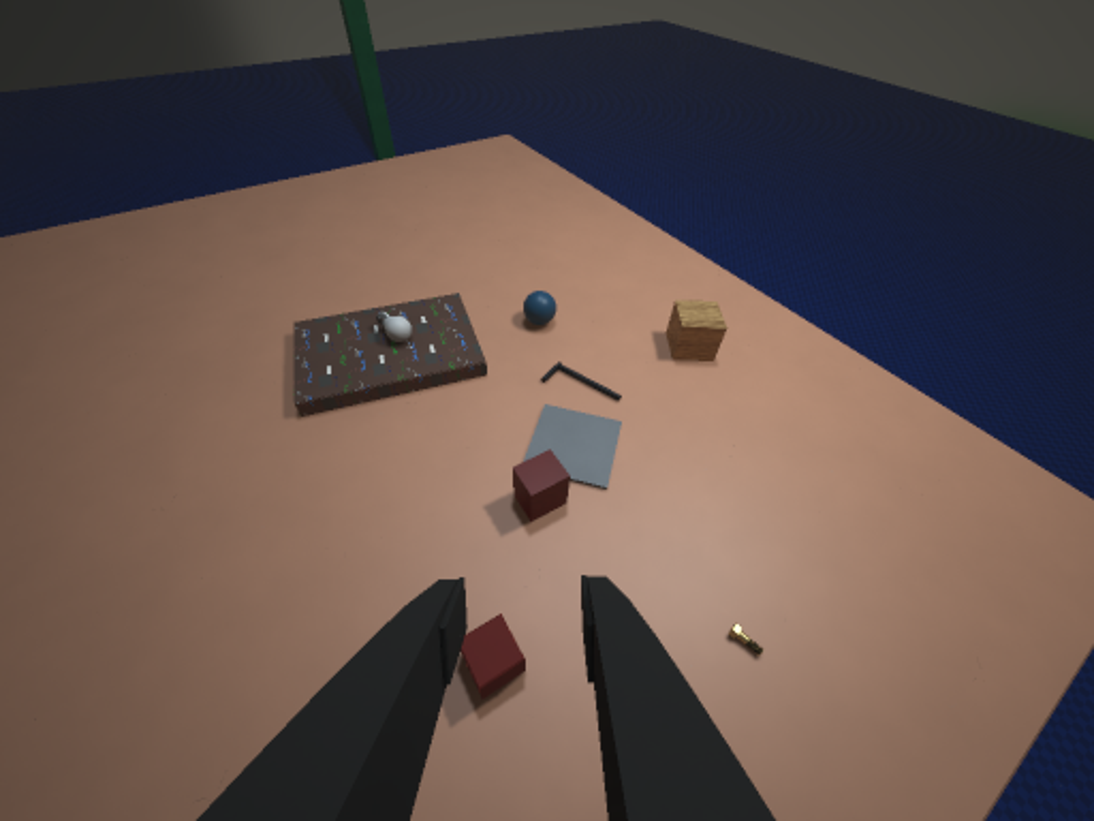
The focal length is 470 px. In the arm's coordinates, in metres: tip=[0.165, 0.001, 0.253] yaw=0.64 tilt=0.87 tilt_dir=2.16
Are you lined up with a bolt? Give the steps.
Bolt: at (744, 638)
Where the gripper would land if it went straight down: (526, 727)
Offset right in the picture ≈ 0.153 m
Offset up in the picture ≈ 0.052 m
Picture right, in the arm's axes = (cos(yaw), sin(yaw)) = (cos(0.64), sin(0.64)) = (0.802, 0.597)
Picture up, in the arm's axes = (-sin(yaw), cos(yaw)) = (-0.597, 0.802)
Move = offset right × picture right + offset up × picture up = 0.153 × (0.802, 0.597) + 0.052 × (-0.597, 0.802) = (0.092, 0.133) m
Goal = tip + move = (0.165, 0.001) + (0.092, 0.133) = (0.257, 0.134) m
Length of the move = √(0.092² + 0.133²) = 0.162 m
Lined up (within 0.02 m)? 0.162 ≥ 0.02, so no
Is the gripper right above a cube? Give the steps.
Cube: at (492, 655)
Where the gripper would land if it went straight down: (526, 727)
Offset right in the picture ≈ -0.022 m
Offset up in the picture ≈ 0.034 m
Picture right, in the arm's axes = (cos(yaw), sin(yaw)) = (cos(0.64), sin(0.64)) = (0.802, 0.597)
Picture up, in the arm's axes = (-sin(yaw), cos(yaw)) = (-0.597, 0.802)
Move = offset right × picture right + offset up × picture up = -0.022 × (0.802, 0.597) + 0.034 × (-0.597, 0.802) = (-0.038, 0.014) m
Goal = tip + move = (0.165, 0.001) + (-0.038, 0.014) = (0.127, 0.015) m
Length of the move = √((-0.038)² + 0.014²) = 0.040 m
Lined up (within 0.02 m)? 0.040 ≥ 0.02, so no
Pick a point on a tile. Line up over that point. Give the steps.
Tile: at (577, 443)
Where the gripper would land if it went straight down: (526, 727)
Offset right in the picture ≈ 0.043 m
Offset up in the picture ≈ 0.224 m
Picture right, in the arm's axes = (cos(yaw), sin(yaw)) = (cos(0.64), sin(0.64)) = (0.802, 0.597)
Picture up, in the arm's axes = (-sin(yaw), cos(yaw)) = (-0.597, 0.802)
Move = offset right × picture right + offset up × picture up = 0.043 × (0.802, 0.597) + 0.224 × (-0.597, 0.802) = (-0.099, 0.205) m
Goal = tip + move = (0.165, 0.001) + (-0.099, 0.205) = (0.066, 0.206) m
Length of the move = √((-0.099)² + 0.205²) = 0.228 m
Lined up before the move (within 0.02 m)? 0.228 ≥ 0.02, so no
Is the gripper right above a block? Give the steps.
Block: at (541, 484)
Where the gripper would land if it went straight down: (526, 727)
Offset right in the picture ≈ 0.009 m
Offset up in the picture ≈ 0.154 m
Picture right, in the arm's axes = (cos(yaw), sin(yaw)) = (cos(0.64), sin(0.64)) = (0.802, 0.597)
Picture up, in the arm's axes = (-sin(yaw), cos(yaw)) = (-0.597, 0.802)
Move = offset right × picture right + offset up × picture up = 0.009 × (0.802, 0.597) + 0.154 × (-0.597, 0.802) = (-0.085, 0.129) m
Goal = tip + move = (0.165, 0.001) + (-0.085, 0.129) = (0.080, 0.130) m
Length of the move = √((-0.085)² + 0.129²) = 0.154 m
Lined up (within 0.02 m)? 0.154 ≥ 0.02, so no
